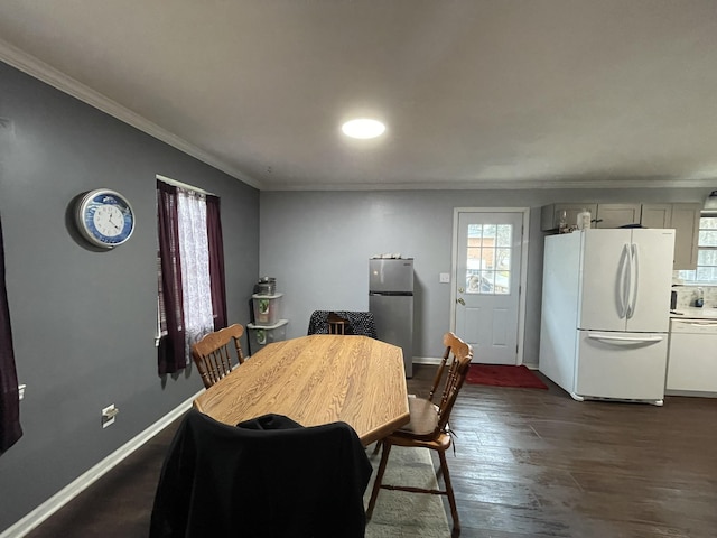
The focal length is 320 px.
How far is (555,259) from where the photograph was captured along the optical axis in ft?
11.8

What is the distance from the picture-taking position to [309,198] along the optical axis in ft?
13.9

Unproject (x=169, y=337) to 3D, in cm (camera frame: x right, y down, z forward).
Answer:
(-151, 55, 254)

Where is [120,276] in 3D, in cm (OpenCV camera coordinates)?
(-159, 5, 212)

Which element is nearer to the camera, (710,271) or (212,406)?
(212,406)

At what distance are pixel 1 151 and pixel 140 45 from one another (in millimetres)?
821

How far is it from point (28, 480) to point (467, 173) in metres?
4.00

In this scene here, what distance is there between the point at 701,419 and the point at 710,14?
3.30 meters

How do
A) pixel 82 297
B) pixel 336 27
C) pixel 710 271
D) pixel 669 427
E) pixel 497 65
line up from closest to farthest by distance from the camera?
pixel 336 27
pixel 497 65
pixel 82 297
pixel 669 427
pixel 710 271

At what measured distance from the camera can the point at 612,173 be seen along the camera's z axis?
334 centimetres

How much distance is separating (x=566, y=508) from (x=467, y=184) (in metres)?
3.23

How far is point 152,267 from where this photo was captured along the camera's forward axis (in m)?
2.40

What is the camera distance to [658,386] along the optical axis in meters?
3.04

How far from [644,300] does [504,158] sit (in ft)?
6.25

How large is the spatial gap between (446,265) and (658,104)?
8.19ft

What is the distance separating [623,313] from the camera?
10.00 ft

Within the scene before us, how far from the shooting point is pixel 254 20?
4.06 feet

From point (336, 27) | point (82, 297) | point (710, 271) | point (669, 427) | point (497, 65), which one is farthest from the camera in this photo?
point (710, 271)

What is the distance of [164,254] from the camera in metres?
2.50

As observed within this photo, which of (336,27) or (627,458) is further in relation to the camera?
(627,458)

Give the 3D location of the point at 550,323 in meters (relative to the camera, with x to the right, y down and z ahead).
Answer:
(2.22, 0.63, 3.67)

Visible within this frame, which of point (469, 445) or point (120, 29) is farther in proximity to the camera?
point (469, 445)

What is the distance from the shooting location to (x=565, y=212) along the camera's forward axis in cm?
357
